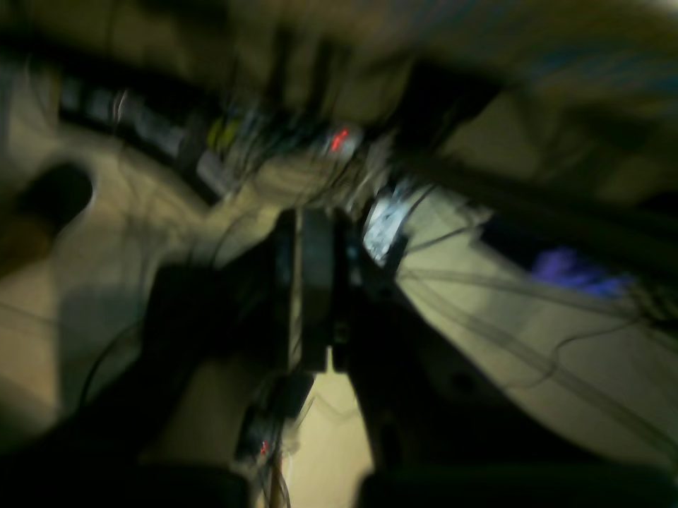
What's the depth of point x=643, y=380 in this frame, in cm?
Roughly 134.8 centimetres.
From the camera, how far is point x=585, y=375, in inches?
Roughly 50.9 inches.
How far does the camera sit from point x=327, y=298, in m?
Roughly 0.092 metres.
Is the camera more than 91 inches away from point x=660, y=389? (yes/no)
No.
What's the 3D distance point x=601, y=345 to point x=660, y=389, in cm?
Roughly 36.0 centimetres.
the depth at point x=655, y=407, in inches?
Roughly 55.4 inches.
